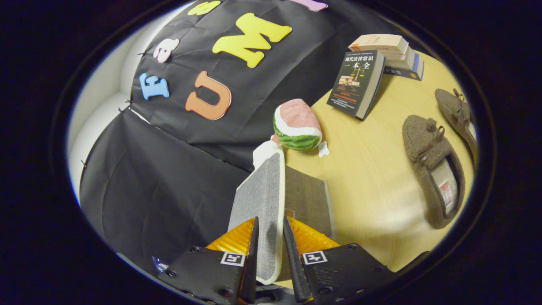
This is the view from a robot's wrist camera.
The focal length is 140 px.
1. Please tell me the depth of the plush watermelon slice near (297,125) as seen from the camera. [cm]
~40.0 cm
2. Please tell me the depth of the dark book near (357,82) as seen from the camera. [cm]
~29.8 cm
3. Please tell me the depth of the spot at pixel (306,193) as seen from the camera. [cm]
~24.6 cm
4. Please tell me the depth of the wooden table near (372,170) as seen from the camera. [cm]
~23.7 cm
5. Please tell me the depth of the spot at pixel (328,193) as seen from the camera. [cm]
~30.9 cm
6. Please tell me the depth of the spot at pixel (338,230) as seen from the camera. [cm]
~22.1 cm
